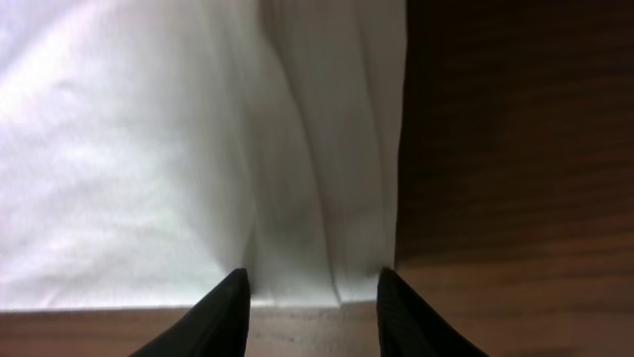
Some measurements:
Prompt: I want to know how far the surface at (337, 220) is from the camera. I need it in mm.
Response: about 102mm

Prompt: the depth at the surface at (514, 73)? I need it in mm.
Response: about 85mm

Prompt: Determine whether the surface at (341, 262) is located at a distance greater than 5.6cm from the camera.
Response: yes

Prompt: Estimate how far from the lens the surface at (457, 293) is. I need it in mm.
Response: about 109mm

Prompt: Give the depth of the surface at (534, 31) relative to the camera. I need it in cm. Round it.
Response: about 8cm

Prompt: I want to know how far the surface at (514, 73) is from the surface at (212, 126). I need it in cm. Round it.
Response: about 8cm

